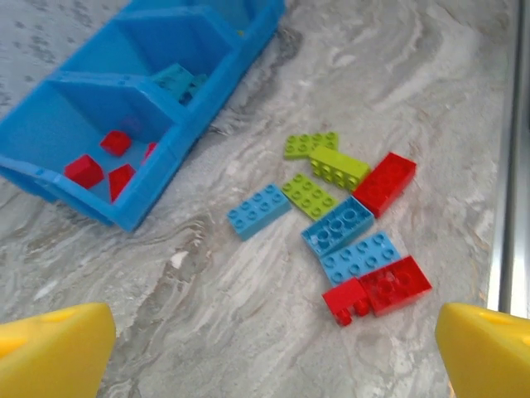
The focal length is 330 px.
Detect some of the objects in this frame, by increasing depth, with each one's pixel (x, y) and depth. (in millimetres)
red toy brick: [348, 298], 257 mm
red toy brick: [400, 283], 261 mm
blue toy brick: [376, 251], 284 mm
blue toy brick: [348, 220], 307 mm
red toy brick: [385, 183], 316 mm
green toy brick: [347, 172], 325 mm
blue toy brick: [266, 206], 346 mm
green toy brick: [301, 191], 355 mm
green toy brick: [296, 147], 394 mm
red toy brick: [118, 178], 427 mm
blue plastic bin: [104, 102], 445 mm
red toy brick: [84, 171], 452 mm
red toy brick: [117, 143], 479 mm
blue toy brick: [175, 79], 514 mm

